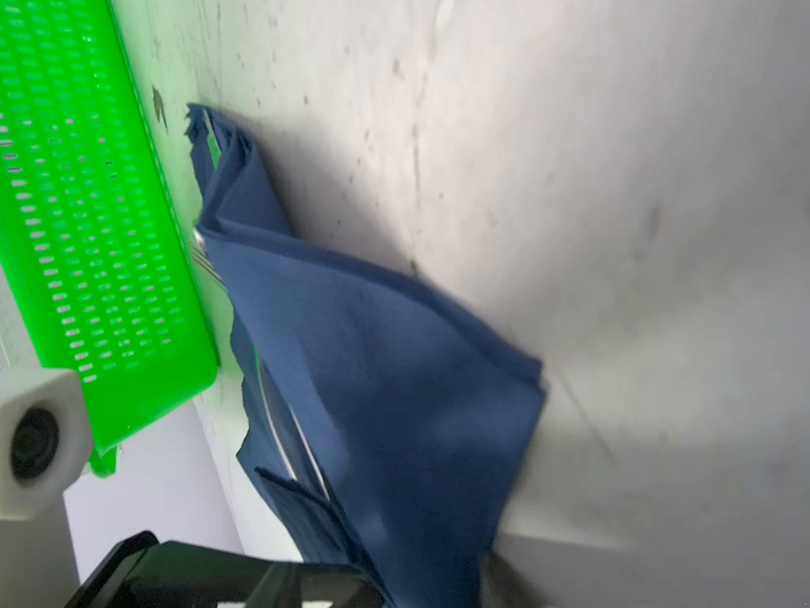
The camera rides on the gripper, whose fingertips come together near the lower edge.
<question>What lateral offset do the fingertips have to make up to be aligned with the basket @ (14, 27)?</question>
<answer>left by 218mm</answer>
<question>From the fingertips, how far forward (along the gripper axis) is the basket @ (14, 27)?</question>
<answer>around 248mm</answer>
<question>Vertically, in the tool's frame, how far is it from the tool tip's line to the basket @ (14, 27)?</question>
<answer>up by 125mm</answer>
